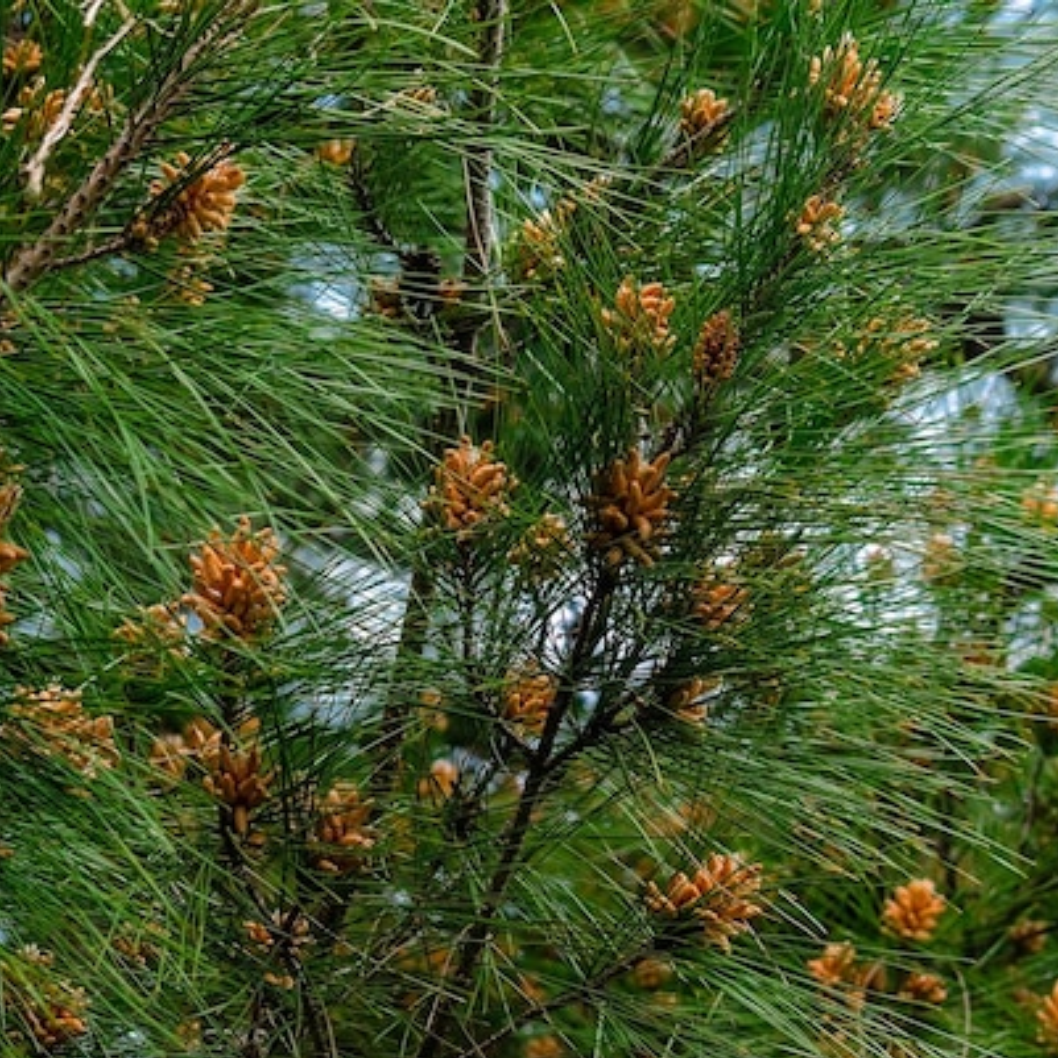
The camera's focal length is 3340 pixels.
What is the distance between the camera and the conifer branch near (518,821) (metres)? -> 1.240 metres.
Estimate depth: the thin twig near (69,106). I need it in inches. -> 39.9 inches.
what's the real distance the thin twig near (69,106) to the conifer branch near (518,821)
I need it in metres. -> 0.357 metres.
